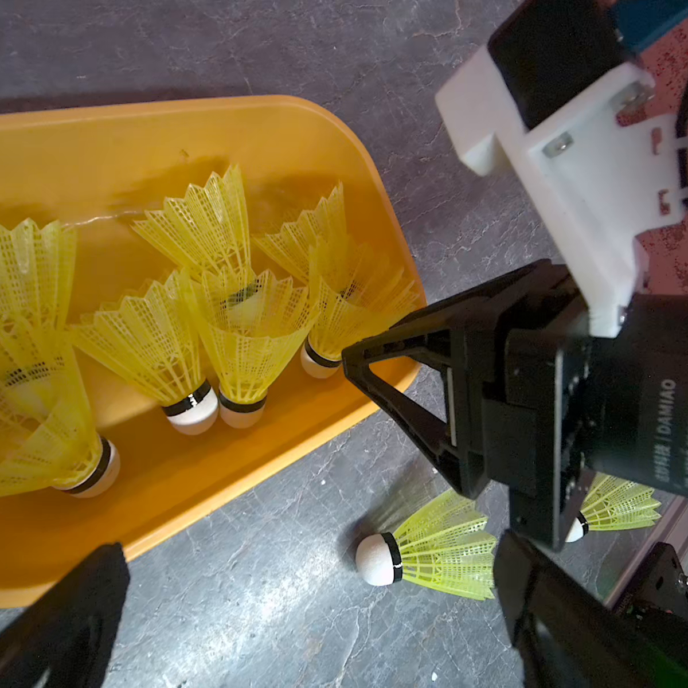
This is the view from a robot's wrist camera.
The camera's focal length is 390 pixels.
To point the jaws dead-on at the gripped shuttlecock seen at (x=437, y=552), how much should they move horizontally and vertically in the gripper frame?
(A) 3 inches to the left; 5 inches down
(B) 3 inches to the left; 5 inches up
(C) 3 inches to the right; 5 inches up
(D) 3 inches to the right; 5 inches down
(D) 3 inches to the right; 5 inches down
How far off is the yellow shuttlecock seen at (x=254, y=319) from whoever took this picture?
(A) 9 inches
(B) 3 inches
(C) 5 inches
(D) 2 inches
(A) 9 inches
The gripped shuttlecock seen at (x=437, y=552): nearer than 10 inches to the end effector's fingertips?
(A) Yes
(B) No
(A) Yes
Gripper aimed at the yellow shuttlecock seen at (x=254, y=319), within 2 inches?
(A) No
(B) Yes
(B) Yes
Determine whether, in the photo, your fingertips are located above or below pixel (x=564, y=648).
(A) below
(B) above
(B) above
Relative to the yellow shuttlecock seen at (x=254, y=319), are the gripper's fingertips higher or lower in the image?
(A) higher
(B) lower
(B) lower
